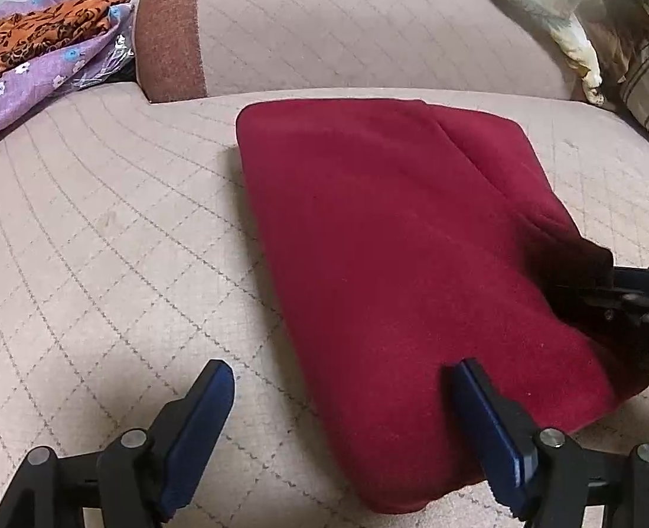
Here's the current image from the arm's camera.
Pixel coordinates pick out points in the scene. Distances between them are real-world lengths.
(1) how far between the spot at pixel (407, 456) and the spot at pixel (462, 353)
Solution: 41 millimetres
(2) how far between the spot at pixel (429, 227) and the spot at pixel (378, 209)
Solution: 25 millimetres
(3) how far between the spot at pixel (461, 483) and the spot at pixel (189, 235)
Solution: 204 millimetres
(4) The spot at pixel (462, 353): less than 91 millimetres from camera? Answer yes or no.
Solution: no
